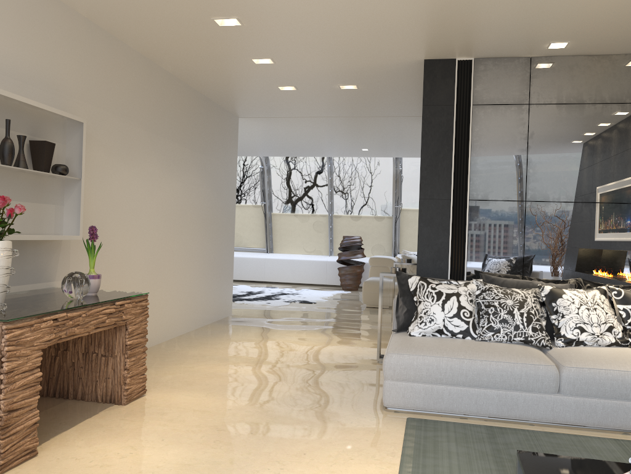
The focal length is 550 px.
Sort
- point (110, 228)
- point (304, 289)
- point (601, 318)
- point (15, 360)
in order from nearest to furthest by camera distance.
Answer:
point (15, 360)
point (601, 318)
point (110, 228)
point (304, 289)

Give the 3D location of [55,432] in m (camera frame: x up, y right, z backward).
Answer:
(-1.15, -1.54, -3.22)

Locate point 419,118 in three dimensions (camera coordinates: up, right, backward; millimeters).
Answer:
(1658, 1460, -7636)

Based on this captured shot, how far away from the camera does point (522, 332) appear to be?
410 centimetres

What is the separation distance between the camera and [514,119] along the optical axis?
16.3 ft

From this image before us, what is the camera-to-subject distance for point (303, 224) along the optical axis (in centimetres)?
1342

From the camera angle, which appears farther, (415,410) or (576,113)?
(576,113)

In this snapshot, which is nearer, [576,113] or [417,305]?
[417,305]

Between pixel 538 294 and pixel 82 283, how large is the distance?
336cm

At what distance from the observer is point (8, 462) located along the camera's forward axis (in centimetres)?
269

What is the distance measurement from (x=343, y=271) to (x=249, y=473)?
954 centimetres

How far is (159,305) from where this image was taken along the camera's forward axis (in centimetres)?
583

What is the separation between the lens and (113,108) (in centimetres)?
483

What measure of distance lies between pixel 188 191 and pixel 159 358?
211 cm

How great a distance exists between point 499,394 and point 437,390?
40cm

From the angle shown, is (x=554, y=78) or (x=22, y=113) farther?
(x=554, y=78)

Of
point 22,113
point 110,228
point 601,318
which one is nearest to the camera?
point 22,113

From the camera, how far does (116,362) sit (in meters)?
3.76

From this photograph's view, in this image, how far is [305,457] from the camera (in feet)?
9.82

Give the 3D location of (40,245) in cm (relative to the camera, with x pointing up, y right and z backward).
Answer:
(-6, -200, -397)

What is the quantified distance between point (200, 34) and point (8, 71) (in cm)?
163

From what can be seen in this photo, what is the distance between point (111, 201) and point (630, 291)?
4397 mm

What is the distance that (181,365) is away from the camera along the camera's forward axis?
4.92 metres
